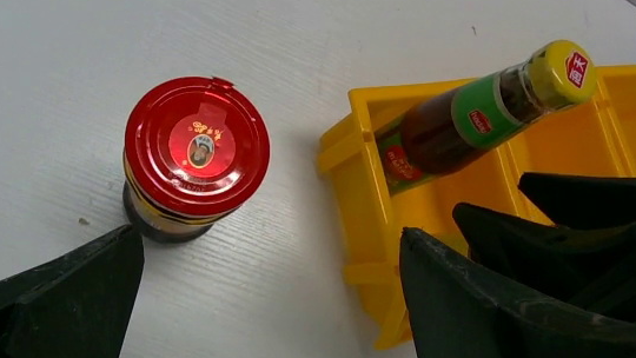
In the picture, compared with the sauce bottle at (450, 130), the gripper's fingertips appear lower.
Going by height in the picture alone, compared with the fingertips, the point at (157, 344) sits lower.
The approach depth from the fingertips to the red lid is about 65 mm.
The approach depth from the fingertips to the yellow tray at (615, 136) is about 197 mm.
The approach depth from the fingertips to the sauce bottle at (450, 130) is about 114 mm.
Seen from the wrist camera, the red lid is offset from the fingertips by 35 mm to the left.
